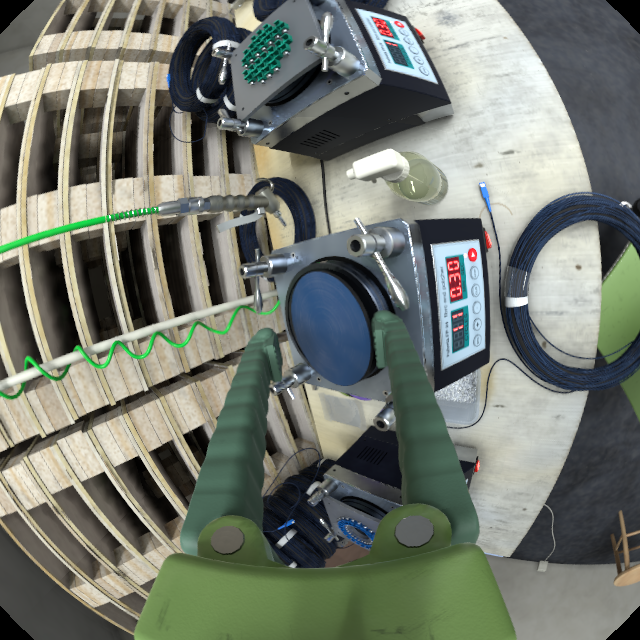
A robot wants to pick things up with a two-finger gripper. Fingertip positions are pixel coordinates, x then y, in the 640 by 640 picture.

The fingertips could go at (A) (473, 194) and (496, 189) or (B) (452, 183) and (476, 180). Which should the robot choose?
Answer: A

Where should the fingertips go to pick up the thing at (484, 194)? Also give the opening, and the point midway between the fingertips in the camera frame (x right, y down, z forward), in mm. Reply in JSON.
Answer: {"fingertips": [[471, 193], [497, 192]], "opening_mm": 40, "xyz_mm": [235, -182, 285]}

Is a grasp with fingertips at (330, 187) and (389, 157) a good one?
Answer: No

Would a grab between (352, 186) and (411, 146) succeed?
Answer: Yes

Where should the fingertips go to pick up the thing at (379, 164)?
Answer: [[366, 197], [405, 139]]

